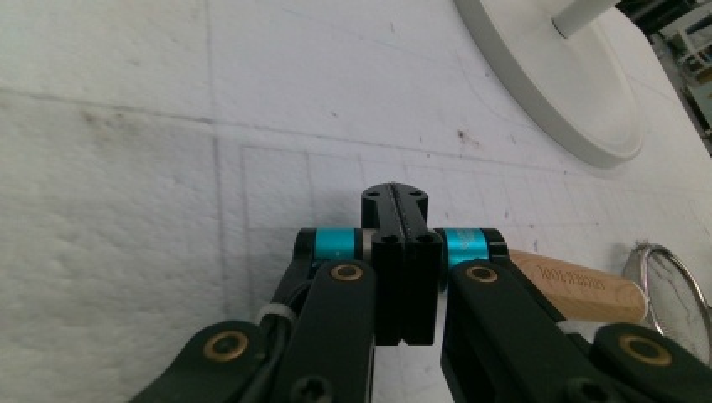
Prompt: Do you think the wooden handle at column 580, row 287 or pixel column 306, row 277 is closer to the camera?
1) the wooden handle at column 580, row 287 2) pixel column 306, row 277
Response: 2

